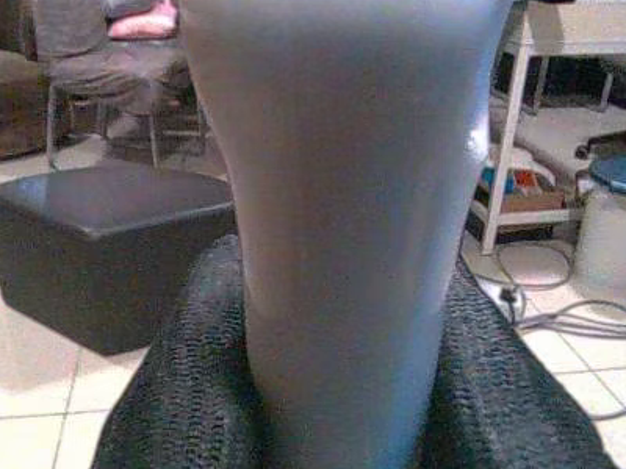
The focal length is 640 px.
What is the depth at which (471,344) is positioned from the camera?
7.0 centimetres

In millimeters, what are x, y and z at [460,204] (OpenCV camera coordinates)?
(13, -3, 59)

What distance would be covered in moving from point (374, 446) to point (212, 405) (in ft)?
0.055

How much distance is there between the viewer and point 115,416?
6.8cm

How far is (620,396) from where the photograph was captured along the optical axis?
122.2 cm

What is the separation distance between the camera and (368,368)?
0.190 feet

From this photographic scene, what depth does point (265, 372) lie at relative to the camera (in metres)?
0.063

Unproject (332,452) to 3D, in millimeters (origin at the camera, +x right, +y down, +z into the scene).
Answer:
(2, 21, 62)

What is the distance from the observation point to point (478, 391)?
0.066m

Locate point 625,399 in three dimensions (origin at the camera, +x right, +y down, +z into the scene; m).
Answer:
(0.571, 0.303, 1.214)

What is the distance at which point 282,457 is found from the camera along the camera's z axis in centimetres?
6.4

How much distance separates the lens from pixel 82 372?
47.40 inches

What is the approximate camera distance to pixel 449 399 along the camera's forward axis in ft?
0.220
